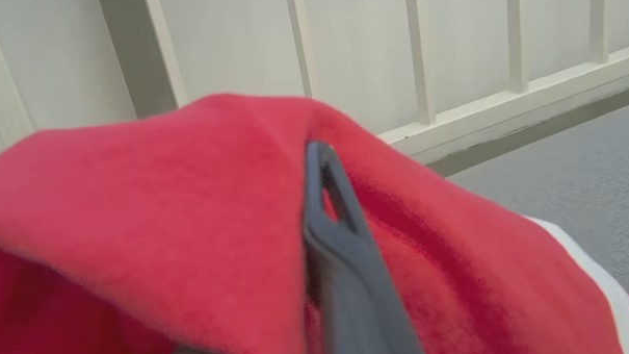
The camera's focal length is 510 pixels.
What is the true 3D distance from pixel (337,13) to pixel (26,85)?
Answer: ~534 millimeters
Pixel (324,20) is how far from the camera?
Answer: ~863 millimeters
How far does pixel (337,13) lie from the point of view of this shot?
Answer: ~871 millimeters
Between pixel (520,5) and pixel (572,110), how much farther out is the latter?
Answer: ~192 millimeters
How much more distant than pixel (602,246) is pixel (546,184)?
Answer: ~64 millimeters
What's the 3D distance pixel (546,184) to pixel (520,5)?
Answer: ~529 millimeters
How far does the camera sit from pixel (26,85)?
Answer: ~785 millimeters
